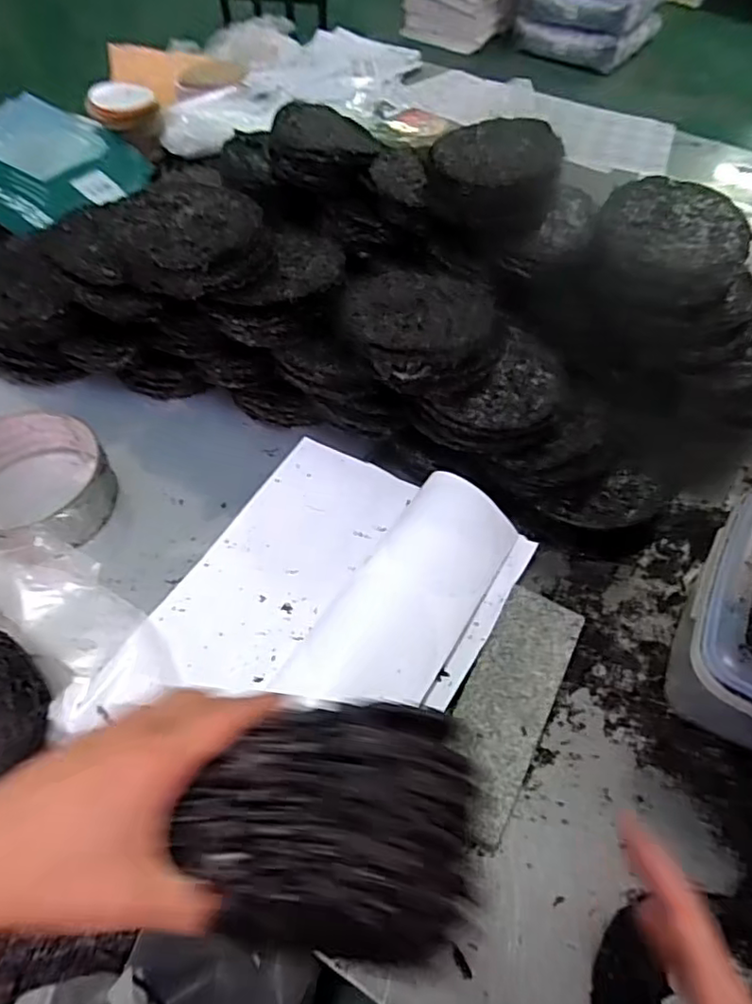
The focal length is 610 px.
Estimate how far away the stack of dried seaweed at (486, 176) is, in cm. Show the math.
Endpoints: (426, 176), (560, 176)
Actual size ≈ 22.0 cm
Size in pixels = 560 - 426 = 134 px
Depth = focal length · actual size / size in pixels = 610 · 22.0 / 134 = 100.1 cm
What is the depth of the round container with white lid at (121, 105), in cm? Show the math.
Endpoints: (85, 100), (158, 111)
Actual size ≈ 16.4 cm
Size in pixels = √((158 - 85)² + (111 - 100)²) = 74 px
Depth = focal length · actual size / size in pixels = 610 · 16.4 / 74 = 135.2 cm
